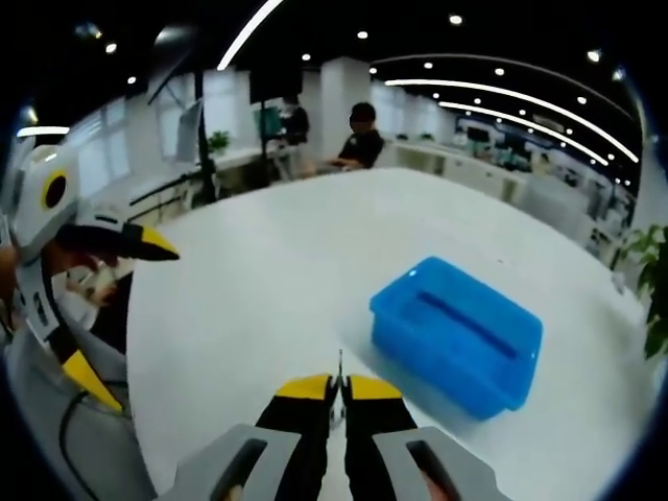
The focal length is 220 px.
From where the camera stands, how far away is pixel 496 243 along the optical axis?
400 mm

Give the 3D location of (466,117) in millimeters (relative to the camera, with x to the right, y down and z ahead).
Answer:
(3011, -3468, 3653)

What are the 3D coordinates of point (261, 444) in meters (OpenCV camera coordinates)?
(-0.022, 0.051, 0.046)

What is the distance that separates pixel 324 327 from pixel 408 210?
40.1 centimetres

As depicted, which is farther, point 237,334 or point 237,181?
point 237,181

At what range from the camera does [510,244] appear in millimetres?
400

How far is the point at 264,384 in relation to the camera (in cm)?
17.9

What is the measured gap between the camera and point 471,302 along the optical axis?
225mm

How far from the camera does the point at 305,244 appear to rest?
1.251ft

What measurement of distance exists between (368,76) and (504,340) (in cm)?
403.8

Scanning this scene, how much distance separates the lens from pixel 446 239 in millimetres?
405

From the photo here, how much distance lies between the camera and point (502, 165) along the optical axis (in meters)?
3.087

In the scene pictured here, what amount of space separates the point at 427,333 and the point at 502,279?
0.205m

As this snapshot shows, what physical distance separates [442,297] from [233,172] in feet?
8.456

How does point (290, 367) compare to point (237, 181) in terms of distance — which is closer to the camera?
point (290, 367)

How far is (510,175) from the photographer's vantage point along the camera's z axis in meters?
1.624

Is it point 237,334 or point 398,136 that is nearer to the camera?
point 237,334
